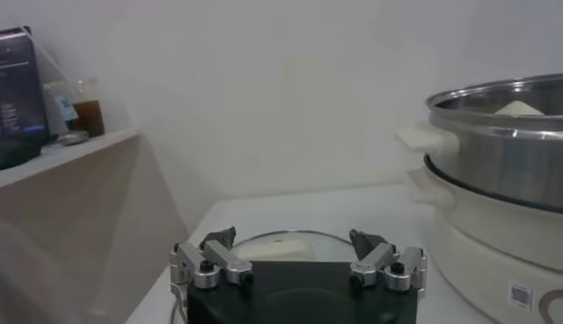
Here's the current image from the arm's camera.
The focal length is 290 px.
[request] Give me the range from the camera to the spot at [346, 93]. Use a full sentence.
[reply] Relative to the camera, the spot at [346, 93] sits at a depth of 615 millimetres.
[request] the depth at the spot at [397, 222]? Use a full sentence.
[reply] The spot at [397, 222] appears at a camera distance of 508 millimetres.
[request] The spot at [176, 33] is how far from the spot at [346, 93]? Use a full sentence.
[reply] The direct distance between the spot at [346, 93] and the spot at [176, 33] works out to 388 millimetres.
